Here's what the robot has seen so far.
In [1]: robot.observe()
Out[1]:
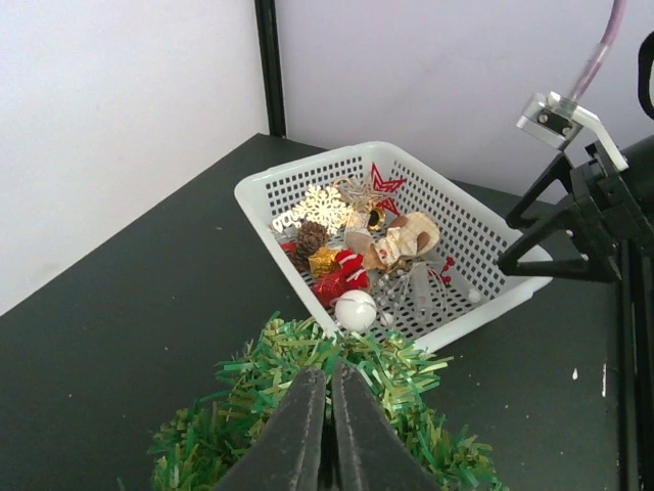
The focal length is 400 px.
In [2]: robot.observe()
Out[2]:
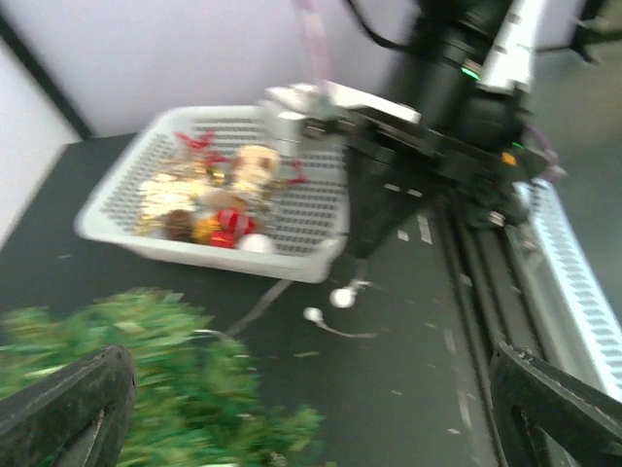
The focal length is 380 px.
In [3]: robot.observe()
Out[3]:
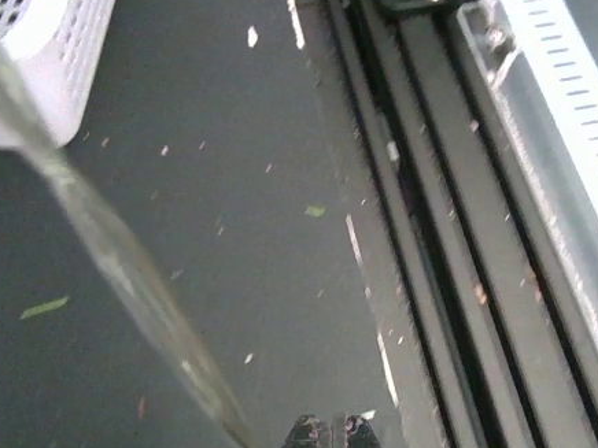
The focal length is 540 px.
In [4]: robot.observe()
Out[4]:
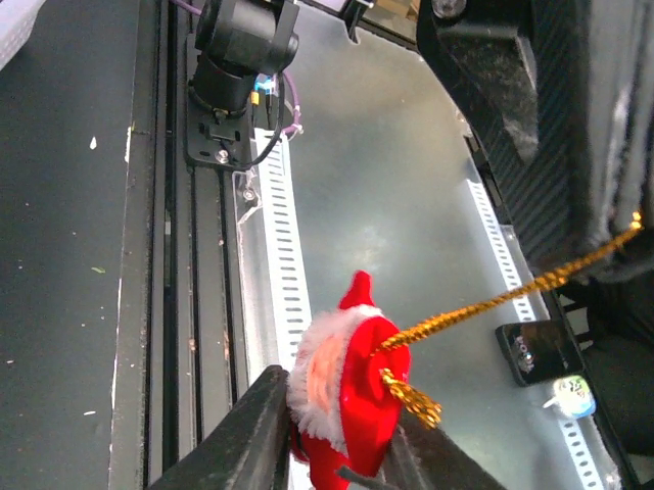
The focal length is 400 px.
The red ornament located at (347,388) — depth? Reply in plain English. Measured from the camera, the red ornament located at (347,388) is 0.073m away.
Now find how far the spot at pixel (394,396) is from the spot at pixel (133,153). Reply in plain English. The segment joining the spot at pixel (133,153) and the spot at pixel (394,396) has a length of 0.394m.
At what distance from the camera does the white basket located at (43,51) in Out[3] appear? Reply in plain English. The scene depth at the white basket located at (43,51) in Out[3] is 0.215m.
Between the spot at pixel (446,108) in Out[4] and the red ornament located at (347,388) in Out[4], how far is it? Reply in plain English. The red ornament located at (347,388) in Out[4] and the spot at pixel (446,108) in Out[4] are 0.774m apart.
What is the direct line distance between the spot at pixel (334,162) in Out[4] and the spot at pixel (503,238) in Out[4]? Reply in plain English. The straight-line distance between the spot at pixel (334,162) in Out[4] and the spot at pixel (503,238) in Out[4] is 0.312m.
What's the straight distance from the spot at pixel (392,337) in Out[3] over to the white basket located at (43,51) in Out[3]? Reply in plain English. The vector from the spot at pixel (392,337) in Out[3] to the white basket located at (43,51) in Out[3] has a length of 0.197m.
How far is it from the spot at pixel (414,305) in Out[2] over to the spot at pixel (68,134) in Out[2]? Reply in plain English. The distance separating the spot at pixel (414,305) in Out[2] and the spot at pixel (68,134) in Out[2] is roughly 0.816m.
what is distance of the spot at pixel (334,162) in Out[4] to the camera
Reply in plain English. The z-distance from the camera to the spot at pixel (334,162) in Out[4] is 0.525m.
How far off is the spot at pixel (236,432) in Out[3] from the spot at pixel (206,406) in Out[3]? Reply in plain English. The segment joining the spot at pixel (206,406) in Out[3] and the spot at pixel (236,432) in Out[3] has a length of 0.019m.
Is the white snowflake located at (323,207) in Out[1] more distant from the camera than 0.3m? Yes
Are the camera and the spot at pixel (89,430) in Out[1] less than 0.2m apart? No
